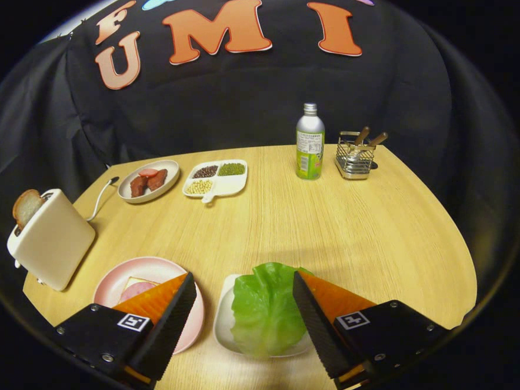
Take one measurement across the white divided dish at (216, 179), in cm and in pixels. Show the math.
Real size ≈ 17.3 cm
Edge pixels: (182, 190), (247, 170)
Size in the image = sqrt((247 - 182)^2 + (190 - 170)^2) = 68 px
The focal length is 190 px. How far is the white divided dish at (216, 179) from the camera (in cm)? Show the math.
Distance from the camera = focal length * real size / size in the image = 190 * 17.3 / 68 = 48.3 cm
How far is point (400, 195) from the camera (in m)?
0.342
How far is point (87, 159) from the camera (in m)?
0.838
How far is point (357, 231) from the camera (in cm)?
29.6
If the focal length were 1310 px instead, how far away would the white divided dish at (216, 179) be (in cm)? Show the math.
Distance from the camera = focal length * real size / size in the image = 1310 * 17.3 / 68 = 333.3 cm
